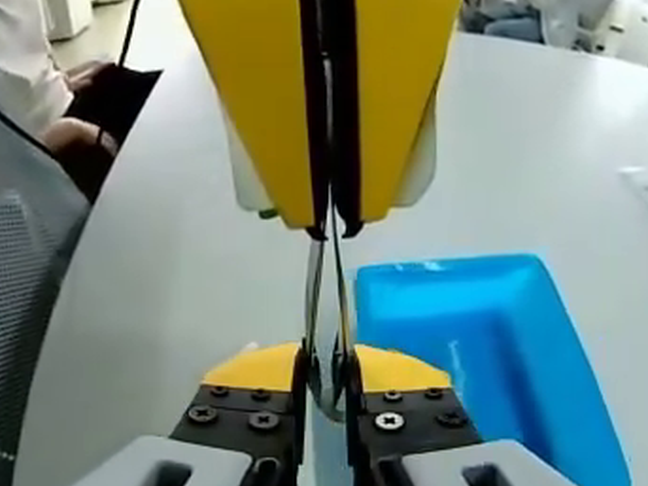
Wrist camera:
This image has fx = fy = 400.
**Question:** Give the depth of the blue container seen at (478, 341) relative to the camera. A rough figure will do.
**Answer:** 0.24 m

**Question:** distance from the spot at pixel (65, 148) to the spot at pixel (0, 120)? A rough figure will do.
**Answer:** 0.49 m

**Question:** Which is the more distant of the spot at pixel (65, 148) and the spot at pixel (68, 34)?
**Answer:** The spot at pixel (68, 34)

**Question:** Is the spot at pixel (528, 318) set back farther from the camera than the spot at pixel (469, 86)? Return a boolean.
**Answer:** False

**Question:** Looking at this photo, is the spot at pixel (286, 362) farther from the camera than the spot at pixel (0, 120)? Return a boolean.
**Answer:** False

